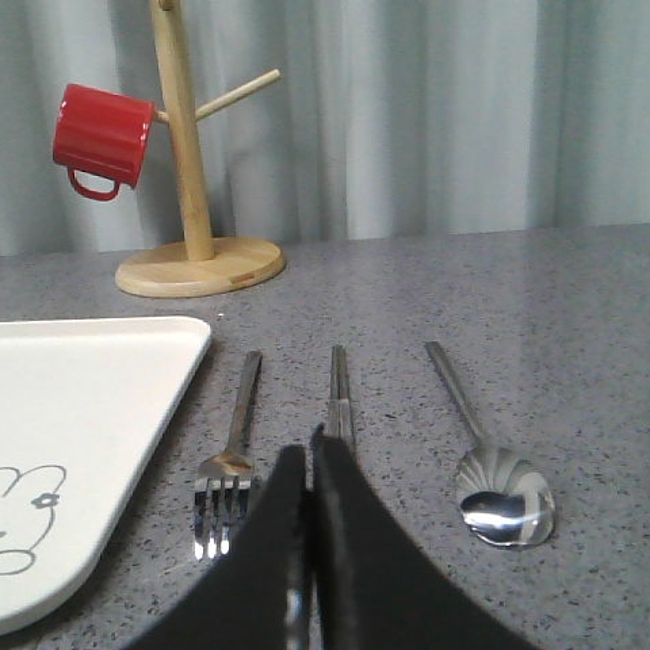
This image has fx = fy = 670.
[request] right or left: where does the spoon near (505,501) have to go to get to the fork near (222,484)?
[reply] left
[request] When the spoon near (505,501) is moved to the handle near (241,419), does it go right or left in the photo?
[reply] left
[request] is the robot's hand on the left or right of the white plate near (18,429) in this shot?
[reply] right
